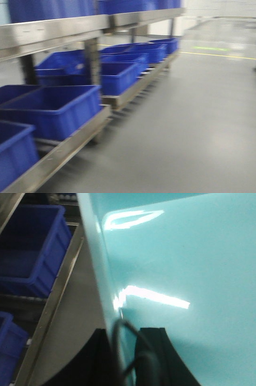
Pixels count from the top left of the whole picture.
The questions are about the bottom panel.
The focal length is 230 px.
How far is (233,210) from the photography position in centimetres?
20.7

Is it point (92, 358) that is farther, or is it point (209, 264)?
point (209, 264)

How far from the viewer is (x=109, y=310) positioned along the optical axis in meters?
0.10

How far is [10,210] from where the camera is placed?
0.58 meters

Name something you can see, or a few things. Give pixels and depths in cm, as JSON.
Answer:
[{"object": "pale blue bin", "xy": [194, 259], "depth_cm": 19.8}]

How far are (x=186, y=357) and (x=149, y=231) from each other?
10.9cm

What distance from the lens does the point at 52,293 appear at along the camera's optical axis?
0.91 metres

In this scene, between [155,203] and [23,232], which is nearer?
[155,203]

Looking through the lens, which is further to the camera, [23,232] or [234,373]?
[23,232]

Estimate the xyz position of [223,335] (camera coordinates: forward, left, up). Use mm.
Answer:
(176, -70, -34)

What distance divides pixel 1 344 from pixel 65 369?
0.77 metres

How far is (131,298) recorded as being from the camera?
0.19 meters

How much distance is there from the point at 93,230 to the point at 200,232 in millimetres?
122

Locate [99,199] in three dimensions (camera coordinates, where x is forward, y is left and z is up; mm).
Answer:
(192, 24, 75)

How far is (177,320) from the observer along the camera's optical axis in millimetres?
181

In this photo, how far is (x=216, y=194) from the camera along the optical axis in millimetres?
212

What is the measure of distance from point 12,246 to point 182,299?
94.9cm

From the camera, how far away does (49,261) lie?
875 millimetres
